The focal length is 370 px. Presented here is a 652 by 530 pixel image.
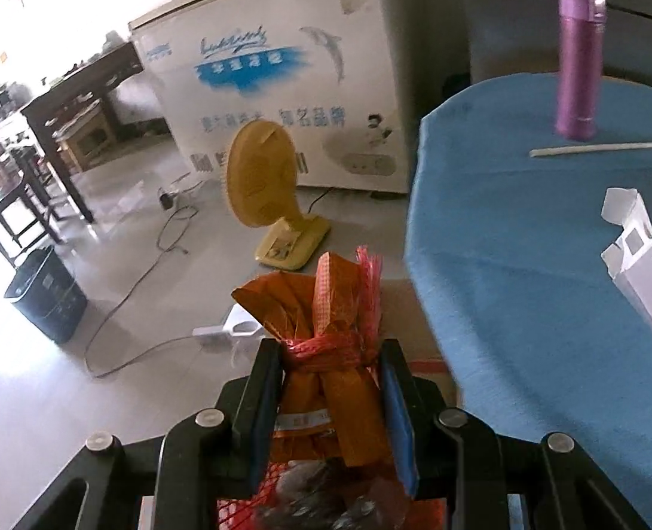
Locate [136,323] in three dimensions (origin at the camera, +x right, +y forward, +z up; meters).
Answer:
(-0.679, 1.180, -0.213)

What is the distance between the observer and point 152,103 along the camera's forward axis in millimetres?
2278

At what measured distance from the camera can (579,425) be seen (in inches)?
7.33

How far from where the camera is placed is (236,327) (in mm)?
833

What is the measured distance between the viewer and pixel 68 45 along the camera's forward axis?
82.09 inches

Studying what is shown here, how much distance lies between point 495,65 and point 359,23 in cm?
38.9

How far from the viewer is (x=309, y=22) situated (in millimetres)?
899

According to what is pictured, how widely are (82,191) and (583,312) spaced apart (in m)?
2.809

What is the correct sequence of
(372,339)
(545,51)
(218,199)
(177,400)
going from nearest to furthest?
(372,339) < (545,51) < (177,400) < (218,199)

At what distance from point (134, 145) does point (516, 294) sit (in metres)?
2.892

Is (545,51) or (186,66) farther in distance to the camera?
(186,66)

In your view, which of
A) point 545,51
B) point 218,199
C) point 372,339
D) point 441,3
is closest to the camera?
point 372,339

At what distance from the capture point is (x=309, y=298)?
4.75 inches

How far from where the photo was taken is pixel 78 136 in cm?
238.4

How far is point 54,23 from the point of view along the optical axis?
6.422 feet

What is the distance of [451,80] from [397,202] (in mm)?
568

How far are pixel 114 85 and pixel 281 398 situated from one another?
233.8cm

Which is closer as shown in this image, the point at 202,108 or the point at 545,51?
the point at 545,51

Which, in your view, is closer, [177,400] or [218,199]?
[177,400]

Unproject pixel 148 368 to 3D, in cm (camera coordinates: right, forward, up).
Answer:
(-56.5, 104.0, -33.4)

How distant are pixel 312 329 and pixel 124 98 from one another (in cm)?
303.4

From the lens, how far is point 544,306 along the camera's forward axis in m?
0.255

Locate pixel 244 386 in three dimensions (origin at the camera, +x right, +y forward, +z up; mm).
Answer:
(-21, 92, -32)
